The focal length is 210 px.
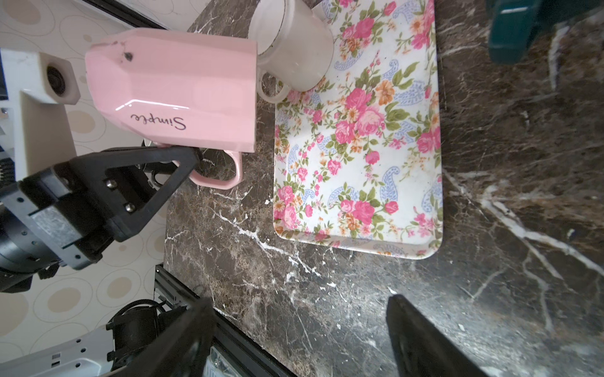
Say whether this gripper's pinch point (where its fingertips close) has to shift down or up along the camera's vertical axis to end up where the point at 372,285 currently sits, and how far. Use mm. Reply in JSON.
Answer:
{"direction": "down", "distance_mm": 49}

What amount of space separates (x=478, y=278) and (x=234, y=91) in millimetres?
233

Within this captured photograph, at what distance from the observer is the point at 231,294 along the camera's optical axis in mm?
405

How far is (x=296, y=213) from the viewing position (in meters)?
0.30

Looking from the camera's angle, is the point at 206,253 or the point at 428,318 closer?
the point at 428,318

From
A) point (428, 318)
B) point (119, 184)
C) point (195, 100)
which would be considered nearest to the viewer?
point (195, 100)

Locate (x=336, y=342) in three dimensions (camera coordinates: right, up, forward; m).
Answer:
(0.041, -0.174, 0.251)

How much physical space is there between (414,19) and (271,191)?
0.27 m

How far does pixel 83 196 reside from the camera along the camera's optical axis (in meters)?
0.16

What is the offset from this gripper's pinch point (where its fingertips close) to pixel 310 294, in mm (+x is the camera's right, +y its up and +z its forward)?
(12, -84, 187)

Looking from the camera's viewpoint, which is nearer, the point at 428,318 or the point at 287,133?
the point at 428,318

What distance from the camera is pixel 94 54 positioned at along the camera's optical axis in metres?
0.14

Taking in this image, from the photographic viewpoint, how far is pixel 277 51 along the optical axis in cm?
23.4

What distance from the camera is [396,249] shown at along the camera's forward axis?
0.660 feet

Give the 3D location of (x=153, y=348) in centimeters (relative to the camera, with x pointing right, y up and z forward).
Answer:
(-4.5, -4.7, 6.5)

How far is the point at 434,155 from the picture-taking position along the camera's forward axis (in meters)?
0.19

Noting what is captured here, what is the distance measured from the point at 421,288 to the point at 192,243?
1.707 feet

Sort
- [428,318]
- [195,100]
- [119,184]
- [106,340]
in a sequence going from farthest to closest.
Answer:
[106,340] → [428,318] → [119,184] → [195,100]

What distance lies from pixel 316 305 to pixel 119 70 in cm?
28.9

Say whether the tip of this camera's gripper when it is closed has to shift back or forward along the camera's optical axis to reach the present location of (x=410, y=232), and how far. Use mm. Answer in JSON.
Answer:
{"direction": "forward", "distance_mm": 110}

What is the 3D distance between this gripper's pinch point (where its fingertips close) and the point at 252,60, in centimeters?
14.5

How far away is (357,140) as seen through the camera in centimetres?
24.5

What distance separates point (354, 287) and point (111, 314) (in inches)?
30.81

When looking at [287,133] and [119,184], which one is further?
[287,133]

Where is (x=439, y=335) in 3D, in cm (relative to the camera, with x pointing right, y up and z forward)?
(4.5, -4.6, 6.9)

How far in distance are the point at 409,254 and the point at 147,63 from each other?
0.24 meters

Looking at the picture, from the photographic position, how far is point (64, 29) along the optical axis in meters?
0.56
